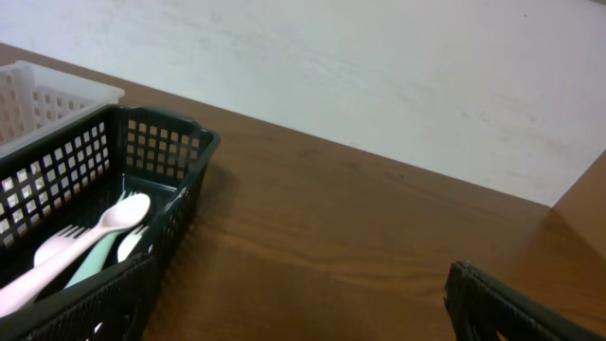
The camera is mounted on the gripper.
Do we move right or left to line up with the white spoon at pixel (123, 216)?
Left
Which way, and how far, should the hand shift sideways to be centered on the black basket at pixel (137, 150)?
Left 185 mm
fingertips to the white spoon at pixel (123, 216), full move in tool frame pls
Left 167 mm, down 89 mm, forward 170 mm
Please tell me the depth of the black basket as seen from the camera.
345 mm
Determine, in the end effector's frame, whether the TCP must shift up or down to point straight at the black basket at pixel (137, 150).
Down
